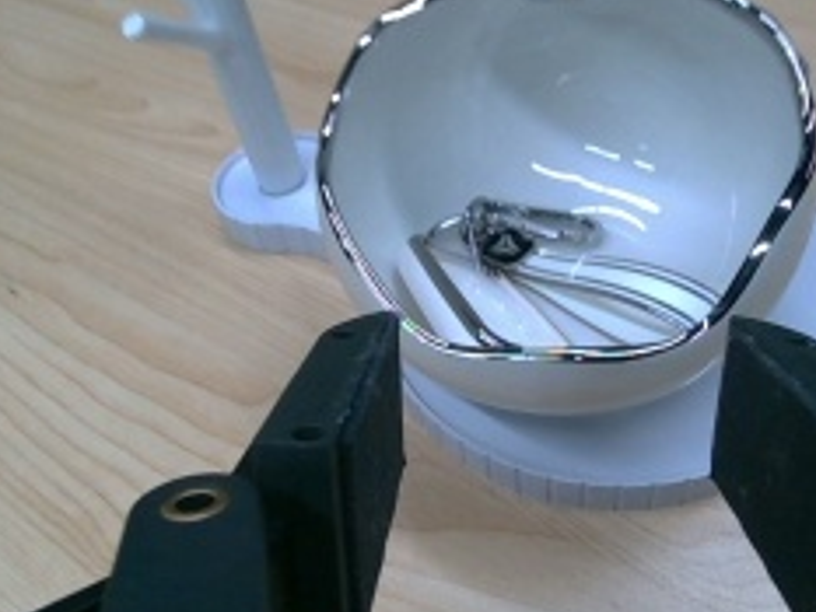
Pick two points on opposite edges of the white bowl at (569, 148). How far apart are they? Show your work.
Actual size ≈ 12.4 cm
Opposite edges: (320, 176), (814, 176)
Size in the image = 814 - 320 = 494 px
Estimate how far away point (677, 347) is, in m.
0.181
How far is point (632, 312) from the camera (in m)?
0.221
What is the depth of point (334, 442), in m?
0.074
